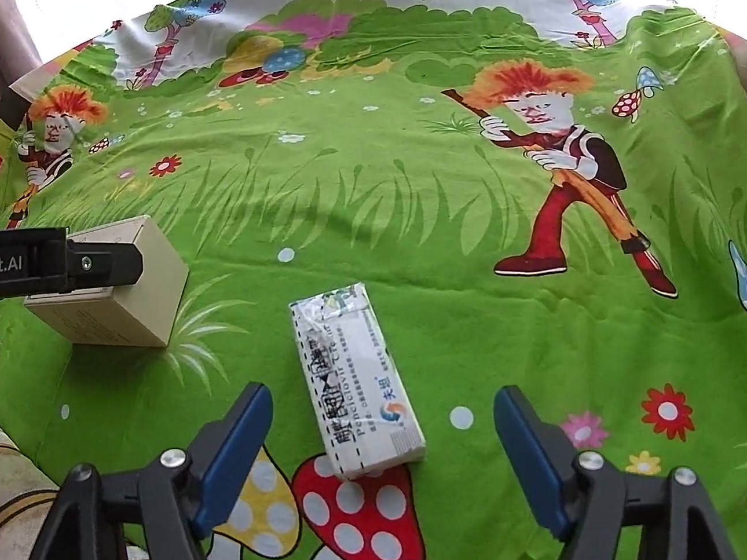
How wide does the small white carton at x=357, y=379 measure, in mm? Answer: 33 millimeters
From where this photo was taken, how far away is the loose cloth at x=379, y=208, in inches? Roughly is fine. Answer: 8 inches
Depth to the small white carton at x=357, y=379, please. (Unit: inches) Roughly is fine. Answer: 5 inches
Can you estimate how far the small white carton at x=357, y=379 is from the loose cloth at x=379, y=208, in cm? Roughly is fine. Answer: 12 centimeters
